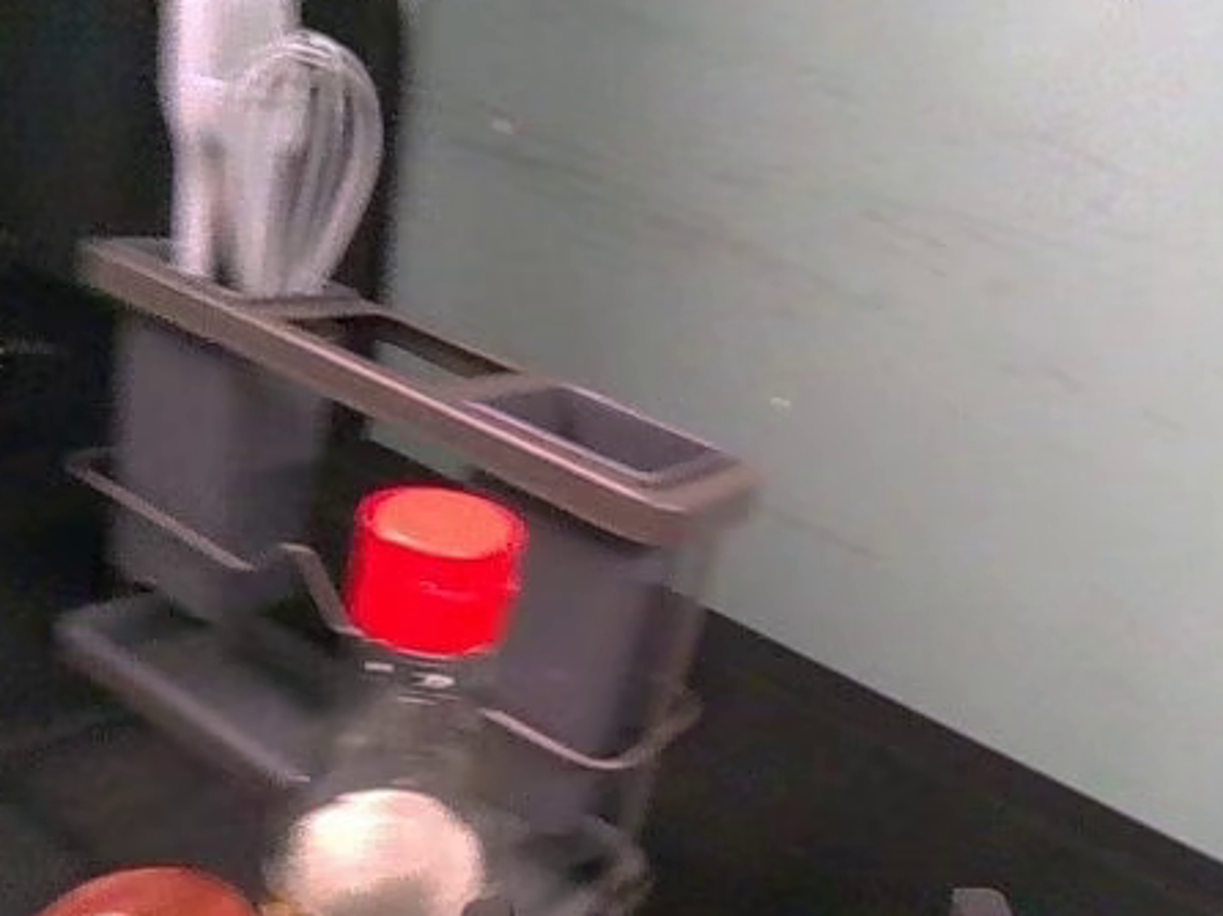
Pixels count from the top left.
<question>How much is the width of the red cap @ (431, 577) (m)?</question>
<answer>Roughly 0.031 m.</answer>
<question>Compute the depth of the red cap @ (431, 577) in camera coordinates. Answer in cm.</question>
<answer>Roughly 19.3 cm.</answer>
